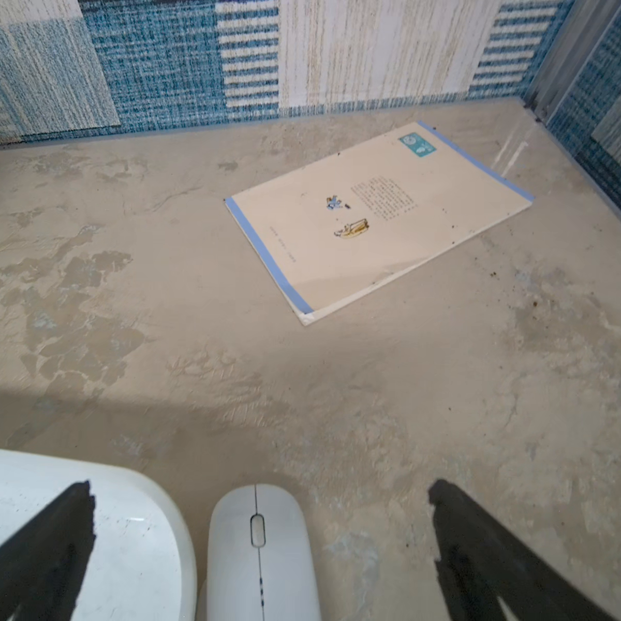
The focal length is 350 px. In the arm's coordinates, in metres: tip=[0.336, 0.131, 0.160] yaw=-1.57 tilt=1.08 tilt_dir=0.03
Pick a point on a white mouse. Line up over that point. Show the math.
White mouse: pixel (260, 561)
Going straight down, the gripper lands at: (276, 539)
Error right in the picture ≈ -0.008 m
Error up in the picture ≈ -0.010 m
Picture right, in the arm's axes = (cos(yaw), sin(yaw)) = (cos(-1.57), sin(-1.57)) = (0.001, -1.000)
Picture up, in the arm's axes = (-sin(yaw), cos(yaw)) = (1.000, 0.001)
Move = error right × picture right + error up × picture up = -0.008 × (0.001, -1.000) + (-0.010) × (1.000, 0.001) = (-0.010, 0.008) m
Target = tip + move = (0.336, 0.131) + (-0.010, 0.008) = (0.326, 0.139) m
Distance to move = √((-0.010)² + 0.008²) = 0.013 m
Lined up before moving (within 0.02 m)? 0.013 < 0.02, so yes
